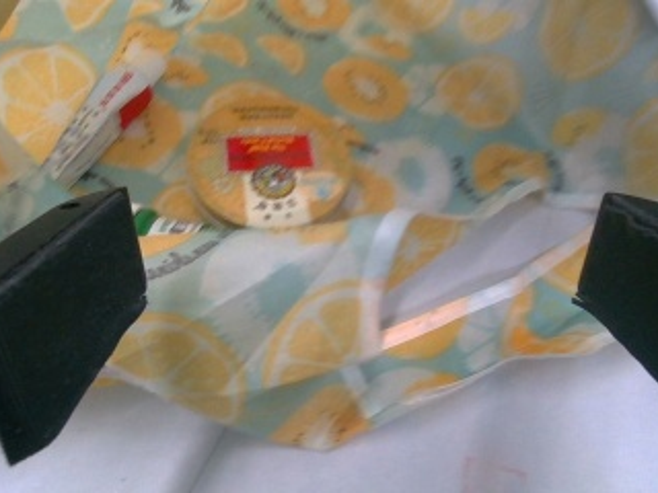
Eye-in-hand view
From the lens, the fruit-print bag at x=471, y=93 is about 10 inches away.
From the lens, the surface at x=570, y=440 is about 7 inches away.
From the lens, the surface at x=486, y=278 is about 8 inches away.
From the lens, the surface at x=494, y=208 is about 9 inches away.
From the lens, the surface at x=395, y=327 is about 7 inches away.
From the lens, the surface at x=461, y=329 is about 7 inches away.
